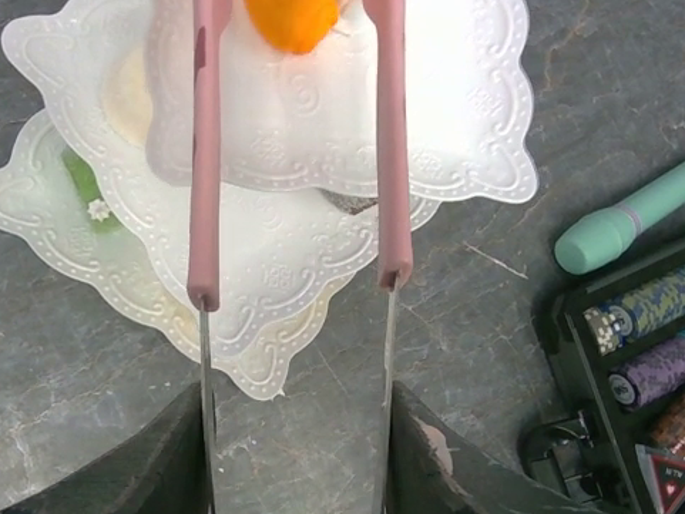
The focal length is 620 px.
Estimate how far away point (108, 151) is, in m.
0.306
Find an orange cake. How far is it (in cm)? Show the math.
Location: (291, 3)
Opposite edges: (248, 13), (339, 13)
Apparent span = 339 - 248 = 91 px
Physical span: about 3.2 cm
Distance = focal length * physical span / apparent span = 620 * 3.2 / 91 = 21.8 cm
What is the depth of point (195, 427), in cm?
11.5
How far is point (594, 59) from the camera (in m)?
0.572
